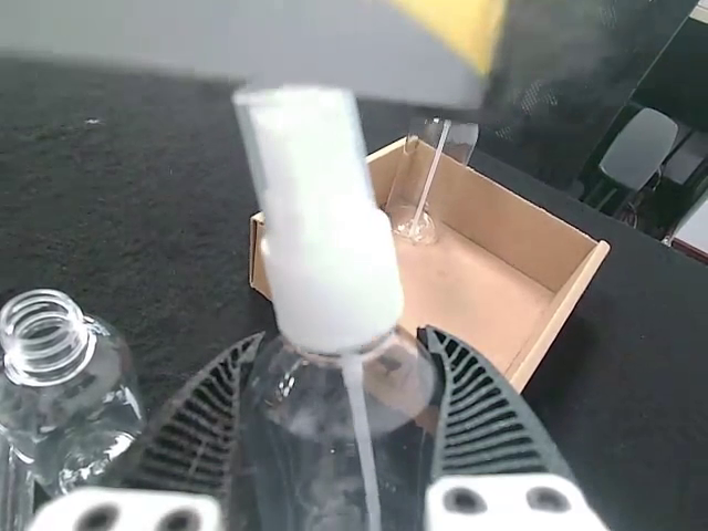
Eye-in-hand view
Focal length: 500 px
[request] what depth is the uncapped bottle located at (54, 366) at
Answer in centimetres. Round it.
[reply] 14 centimetres.
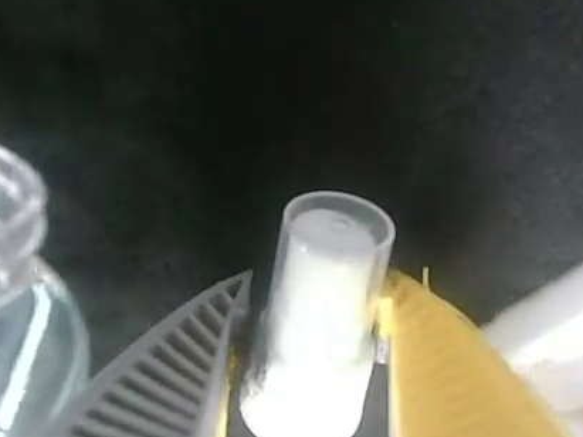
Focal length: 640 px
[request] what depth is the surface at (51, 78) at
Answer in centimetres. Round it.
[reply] 11 centimetres.
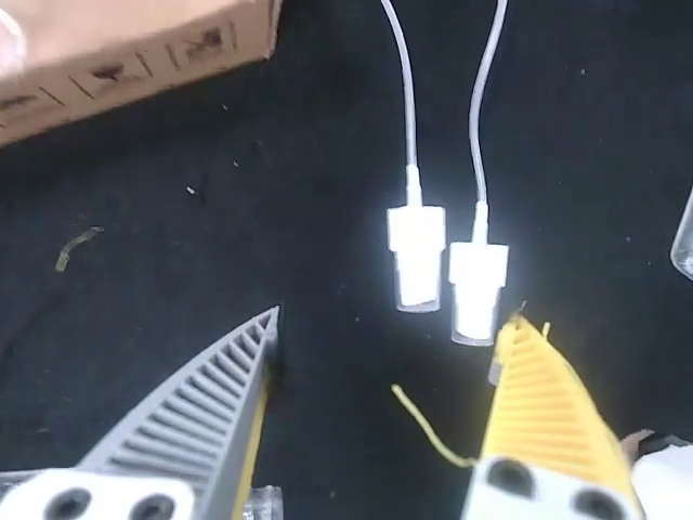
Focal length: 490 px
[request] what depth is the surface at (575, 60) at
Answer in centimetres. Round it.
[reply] 24 centimetres.
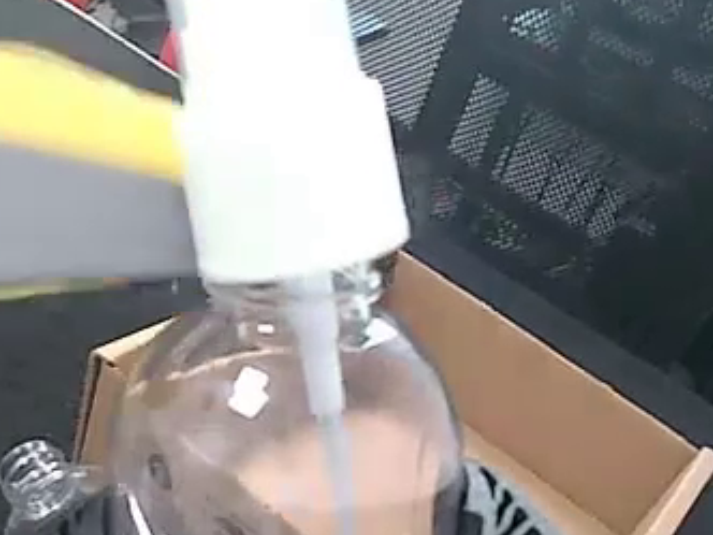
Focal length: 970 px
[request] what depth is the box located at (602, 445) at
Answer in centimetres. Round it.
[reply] 37 centimetres.
